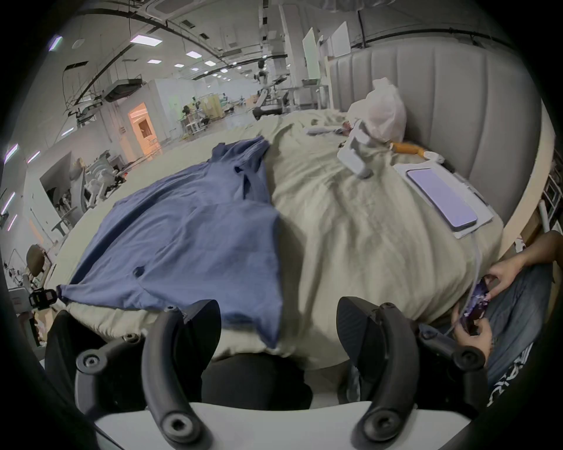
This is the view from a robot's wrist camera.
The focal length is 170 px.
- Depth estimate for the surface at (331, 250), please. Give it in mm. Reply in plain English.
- Looking through the camera, the surface at (331, 250) is about 184 mm away.
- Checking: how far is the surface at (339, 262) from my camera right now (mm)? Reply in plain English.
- The estimated depth of the surface at (339, 262) from the camera is 173 mm.
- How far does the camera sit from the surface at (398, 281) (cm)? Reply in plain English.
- From where the picture was taken, the surface at (398, 281) is about 14.1 cm away.
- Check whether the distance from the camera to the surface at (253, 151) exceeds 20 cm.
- Yep
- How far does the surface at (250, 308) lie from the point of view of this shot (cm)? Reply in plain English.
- The depth of the surface at (250, 308) is 14.0 cm.
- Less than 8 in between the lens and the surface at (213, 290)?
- Yep
